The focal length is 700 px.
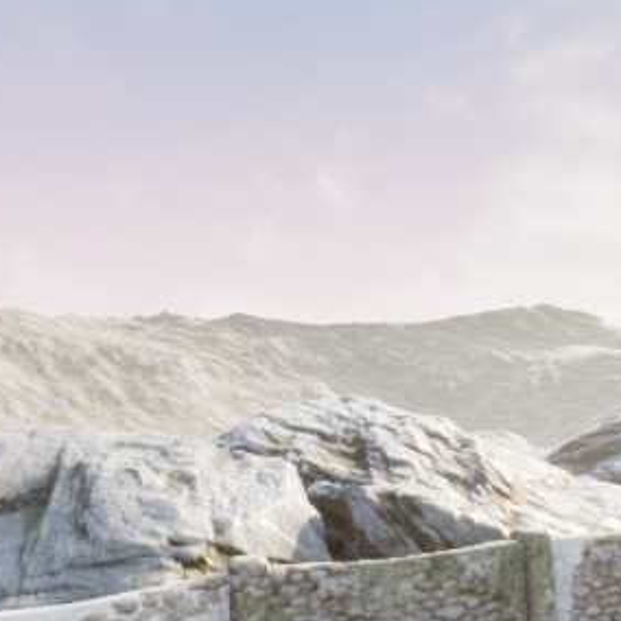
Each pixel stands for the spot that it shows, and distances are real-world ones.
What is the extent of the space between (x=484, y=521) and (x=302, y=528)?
457 centimetres

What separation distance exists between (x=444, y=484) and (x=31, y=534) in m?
12.8

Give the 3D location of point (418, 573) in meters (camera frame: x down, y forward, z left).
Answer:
(5.41, 14.29, -2.27)

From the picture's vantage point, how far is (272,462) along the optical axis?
63.4 ft

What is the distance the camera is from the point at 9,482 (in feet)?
56.1

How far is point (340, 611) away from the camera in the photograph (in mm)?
13702

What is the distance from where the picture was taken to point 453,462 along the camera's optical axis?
957 inches

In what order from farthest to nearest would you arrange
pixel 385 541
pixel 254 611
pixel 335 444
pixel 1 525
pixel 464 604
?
pixel 335 444 → pixel 385 541 → pixel 1 525 → pixel 464 604 → pixel 254 611

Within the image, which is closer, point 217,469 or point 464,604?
point 464,604

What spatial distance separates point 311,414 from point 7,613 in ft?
55.2

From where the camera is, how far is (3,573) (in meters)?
13.8

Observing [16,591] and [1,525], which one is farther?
[1,525]

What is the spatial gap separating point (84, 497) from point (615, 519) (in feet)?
54.1

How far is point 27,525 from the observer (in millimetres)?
15450

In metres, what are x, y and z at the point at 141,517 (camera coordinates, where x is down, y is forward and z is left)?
(4.40, 15.16, 3.52)

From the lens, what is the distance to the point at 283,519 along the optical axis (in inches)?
658

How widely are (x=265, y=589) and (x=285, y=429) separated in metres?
11.9

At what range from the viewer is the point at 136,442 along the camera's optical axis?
19872 millimetres

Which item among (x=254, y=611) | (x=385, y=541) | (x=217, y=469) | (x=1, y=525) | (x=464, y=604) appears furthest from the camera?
(x=217, y=469)

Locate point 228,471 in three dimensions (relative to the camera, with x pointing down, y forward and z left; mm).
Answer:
(4193, 18379, 2044)

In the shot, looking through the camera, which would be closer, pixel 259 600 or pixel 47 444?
pixel 259 600

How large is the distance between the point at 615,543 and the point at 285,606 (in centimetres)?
784

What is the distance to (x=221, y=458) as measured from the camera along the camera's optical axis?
63.2 feet
